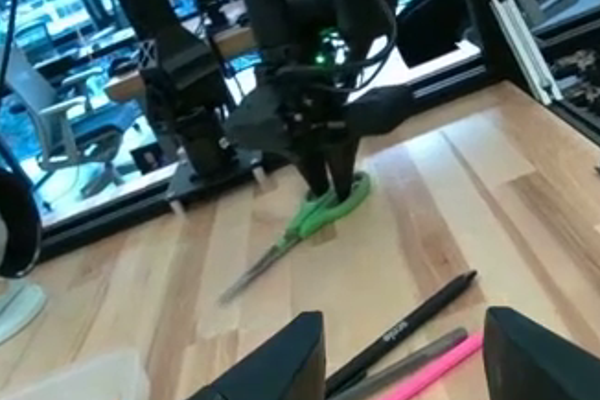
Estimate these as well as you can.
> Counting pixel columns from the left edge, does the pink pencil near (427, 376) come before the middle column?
no
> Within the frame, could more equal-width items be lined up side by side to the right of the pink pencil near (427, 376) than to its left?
no
